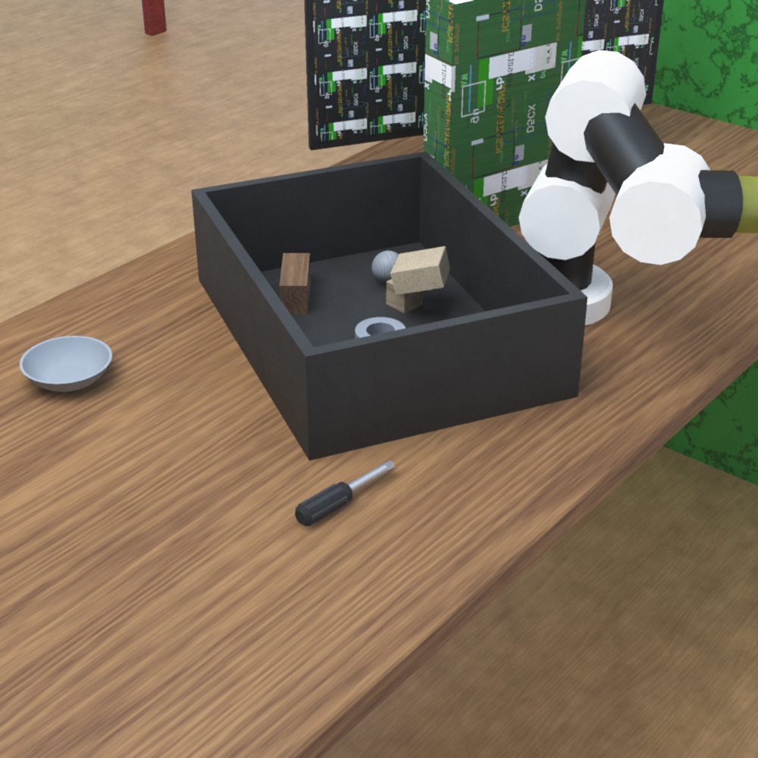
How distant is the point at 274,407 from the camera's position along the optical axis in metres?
1.37

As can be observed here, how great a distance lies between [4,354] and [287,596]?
51.8 cm

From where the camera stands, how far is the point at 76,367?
1.42m

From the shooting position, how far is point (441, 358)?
50.60 inches

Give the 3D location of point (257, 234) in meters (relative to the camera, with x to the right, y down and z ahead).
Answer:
(-0.147, -0.174, 1.583)

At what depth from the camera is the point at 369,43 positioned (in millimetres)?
1693

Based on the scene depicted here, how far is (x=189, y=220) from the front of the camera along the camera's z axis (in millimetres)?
3168

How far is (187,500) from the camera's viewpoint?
123.4 centimetres

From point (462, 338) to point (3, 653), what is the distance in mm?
514

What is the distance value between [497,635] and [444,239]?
0.68 meters

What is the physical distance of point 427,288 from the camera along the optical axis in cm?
147.4

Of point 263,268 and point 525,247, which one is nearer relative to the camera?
point 525,247

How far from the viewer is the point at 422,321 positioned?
1.51m

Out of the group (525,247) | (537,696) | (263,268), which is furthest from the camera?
(537,696)

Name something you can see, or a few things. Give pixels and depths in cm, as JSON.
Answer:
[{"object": "screwdriver", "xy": [335, 496], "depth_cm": 120.9}, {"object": "bowl", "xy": [66, 362], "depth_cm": 143.0}]

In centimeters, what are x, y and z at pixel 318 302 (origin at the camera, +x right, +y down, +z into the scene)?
(-7.1, -9.0, 154.6)

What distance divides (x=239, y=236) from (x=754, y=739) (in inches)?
38.56

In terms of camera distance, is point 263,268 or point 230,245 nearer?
point 230,245
